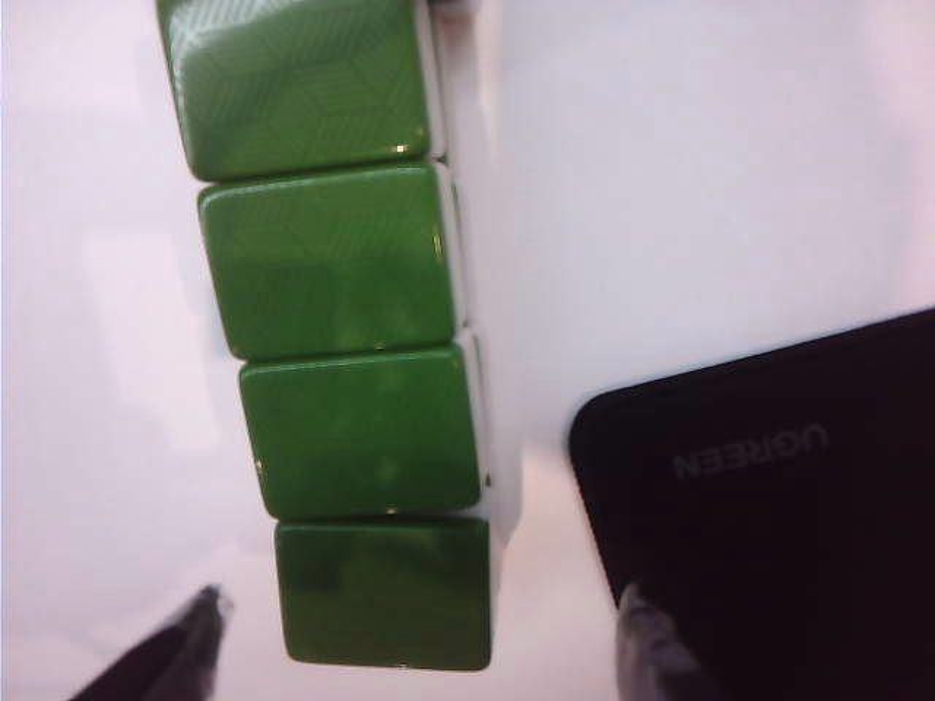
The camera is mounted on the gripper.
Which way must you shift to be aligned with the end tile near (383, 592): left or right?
Left, I think.
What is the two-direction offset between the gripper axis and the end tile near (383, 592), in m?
It's 0.010 m left and 0.027 m down.
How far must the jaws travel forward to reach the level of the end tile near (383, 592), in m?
Around 0.028 m to go.
